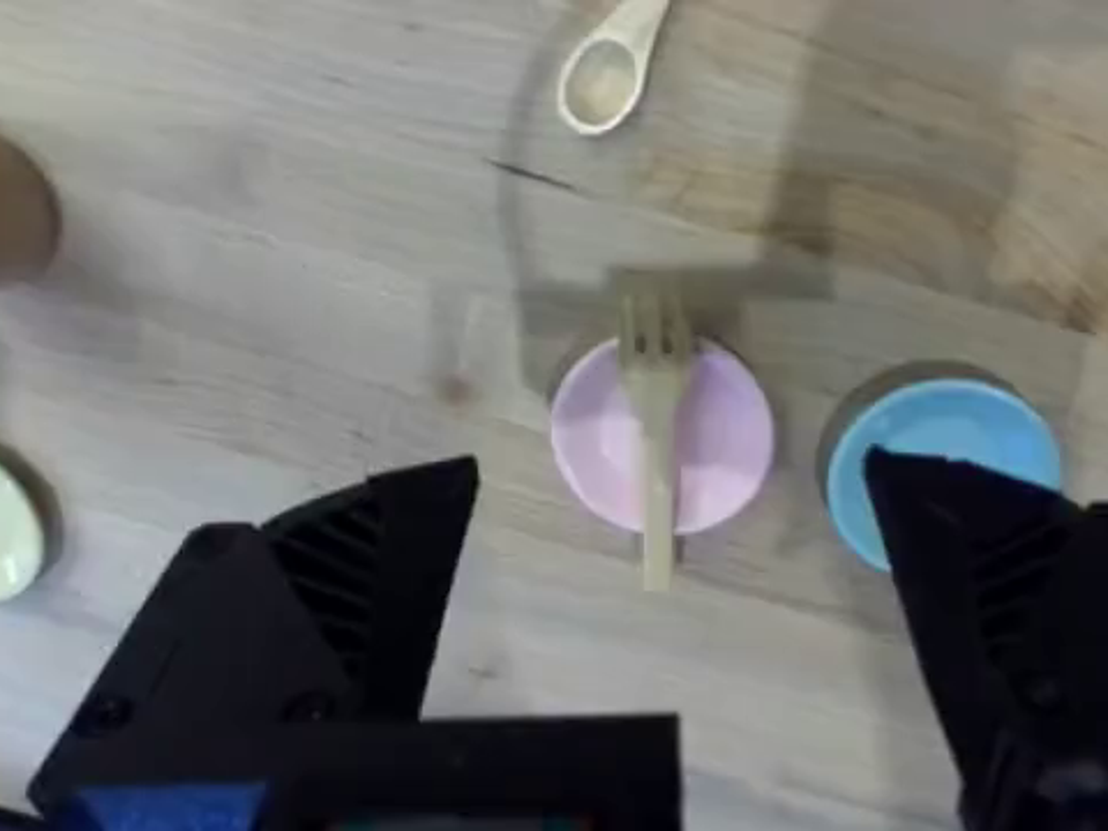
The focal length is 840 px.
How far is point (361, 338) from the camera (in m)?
0.31
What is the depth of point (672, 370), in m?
0.28
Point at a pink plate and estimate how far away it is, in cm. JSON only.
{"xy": [728, 430], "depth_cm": 29.7}
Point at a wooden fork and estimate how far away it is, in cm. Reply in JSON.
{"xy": [656, 338], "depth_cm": 28.3}
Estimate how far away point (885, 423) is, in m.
0.29
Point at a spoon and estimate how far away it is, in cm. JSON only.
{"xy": [603, 72], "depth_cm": 26.2}
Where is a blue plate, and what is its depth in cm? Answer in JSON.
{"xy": [959, 418], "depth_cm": 28.8}
